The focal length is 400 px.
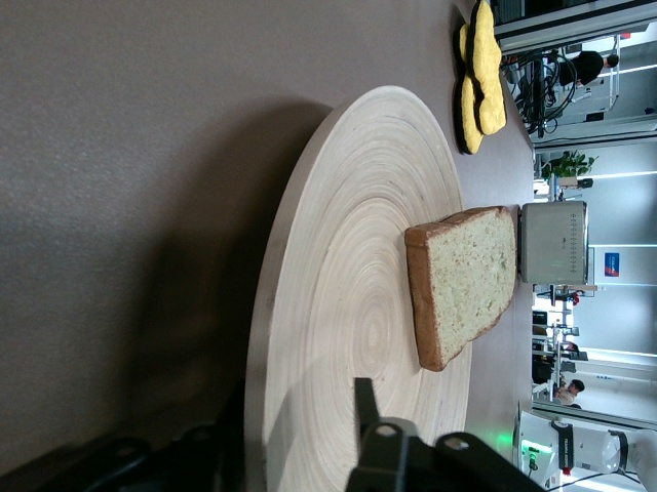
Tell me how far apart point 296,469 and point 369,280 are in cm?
12.3

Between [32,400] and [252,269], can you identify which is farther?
[252,269]

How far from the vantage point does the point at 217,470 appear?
0.118m

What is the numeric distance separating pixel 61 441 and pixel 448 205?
0.975ft

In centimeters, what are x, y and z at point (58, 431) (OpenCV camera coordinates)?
(-7.6, 5.0, 11.0)

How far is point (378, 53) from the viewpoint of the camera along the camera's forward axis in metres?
0.300

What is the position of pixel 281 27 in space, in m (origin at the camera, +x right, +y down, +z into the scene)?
(-0.025, -0.111, 0.195)

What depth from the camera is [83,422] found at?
0.116 metres

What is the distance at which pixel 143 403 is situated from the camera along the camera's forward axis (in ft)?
0.434

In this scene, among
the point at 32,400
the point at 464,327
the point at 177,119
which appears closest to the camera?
the point at 32,400

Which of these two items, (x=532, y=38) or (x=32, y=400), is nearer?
(x=32, y=400)

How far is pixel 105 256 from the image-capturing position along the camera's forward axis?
0.120m

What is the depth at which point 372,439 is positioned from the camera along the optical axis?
11.2cm

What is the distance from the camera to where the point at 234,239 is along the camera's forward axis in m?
0.169

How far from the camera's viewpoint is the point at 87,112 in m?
0.115

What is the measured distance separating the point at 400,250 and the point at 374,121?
0.119m

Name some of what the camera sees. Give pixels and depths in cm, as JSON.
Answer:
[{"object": "round light-wood plate", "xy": [349, 205], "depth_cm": 21.6}, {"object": "bread", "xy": [466, 282], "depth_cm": 32.9}]
